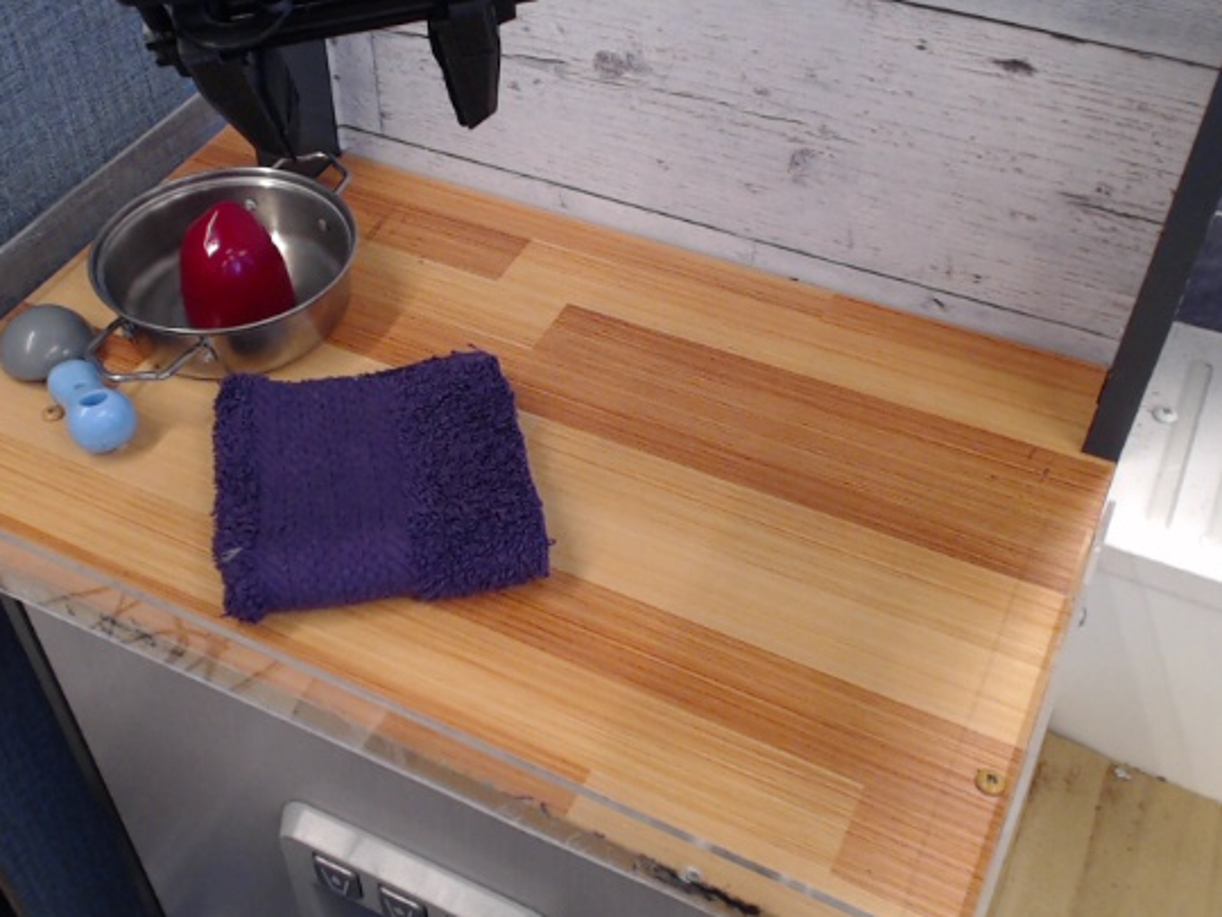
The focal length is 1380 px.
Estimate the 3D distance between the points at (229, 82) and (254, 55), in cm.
1.5
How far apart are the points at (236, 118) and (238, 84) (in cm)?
1.6
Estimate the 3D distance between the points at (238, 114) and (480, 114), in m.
0.066
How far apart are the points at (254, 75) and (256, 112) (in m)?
0.010
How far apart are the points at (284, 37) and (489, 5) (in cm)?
5.4
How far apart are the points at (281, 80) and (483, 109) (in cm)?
6.1
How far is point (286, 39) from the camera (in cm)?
35.8
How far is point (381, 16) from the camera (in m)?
0.353
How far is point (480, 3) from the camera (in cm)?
34.0
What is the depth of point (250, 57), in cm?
35.5
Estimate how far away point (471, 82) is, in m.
0.367
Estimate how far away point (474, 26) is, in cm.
34.5
